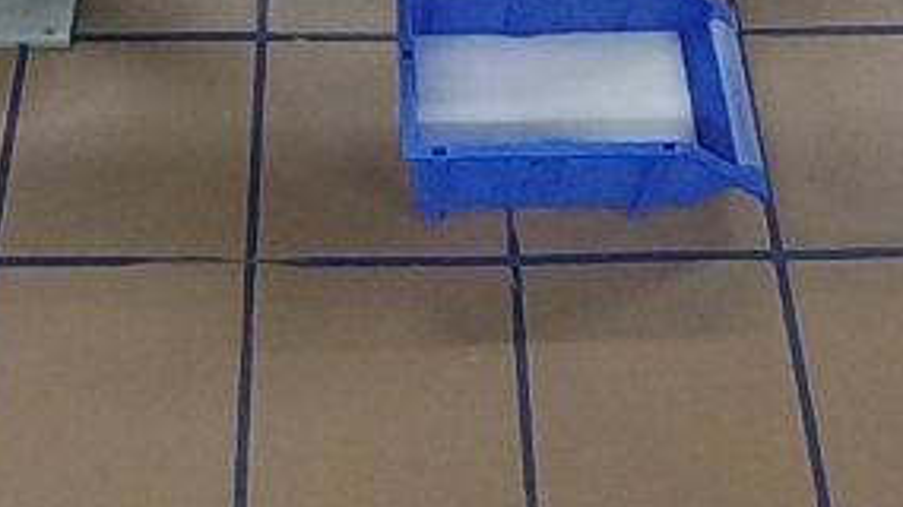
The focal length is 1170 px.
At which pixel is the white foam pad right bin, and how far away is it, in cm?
(492, 87), 111.6 cm
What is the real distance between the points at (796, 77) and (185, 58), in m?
0.605
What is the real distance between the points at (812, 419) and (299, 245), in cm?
46.5
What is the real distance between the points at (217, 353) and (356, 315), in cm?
12.6
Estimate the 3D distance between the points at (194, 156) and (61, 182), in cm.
12.6
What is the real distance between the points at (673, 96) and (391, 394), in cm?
38.4
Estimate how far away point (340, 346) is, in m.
1.024
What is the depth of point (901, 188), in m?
1.088
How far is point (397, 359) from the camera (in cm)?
101.6
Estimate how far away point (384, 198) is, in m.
1.091
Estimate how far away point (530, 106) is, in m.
1.102
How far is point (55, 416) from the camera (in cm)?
99.5
